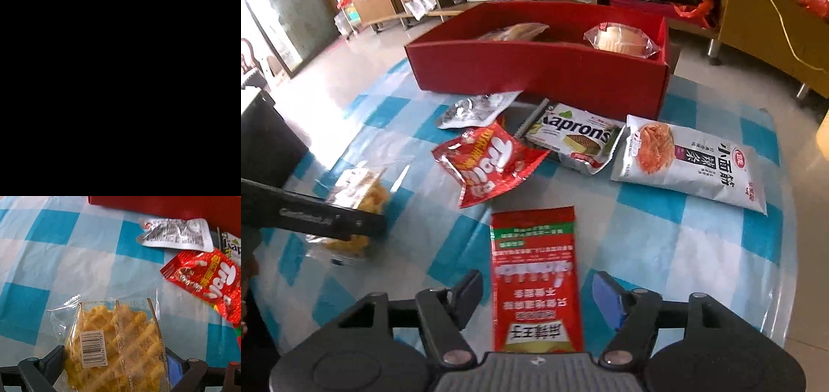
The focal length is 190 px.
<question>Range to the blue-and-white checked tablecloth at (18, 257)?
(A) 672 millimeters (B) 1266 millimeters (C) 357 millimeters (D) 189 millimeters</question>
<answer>D</answer>
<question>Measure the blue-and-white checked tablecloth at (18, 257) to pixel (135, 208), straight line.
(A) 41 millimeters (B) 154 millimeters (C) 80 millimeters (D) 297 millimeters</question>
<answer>B</answer>
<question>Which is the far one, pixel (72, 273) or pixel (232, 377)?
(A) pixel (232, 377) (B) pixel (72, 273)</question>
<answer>B</answer>
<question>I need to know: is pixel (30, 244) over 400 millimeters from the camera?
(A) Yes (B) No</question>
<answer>B</answer>
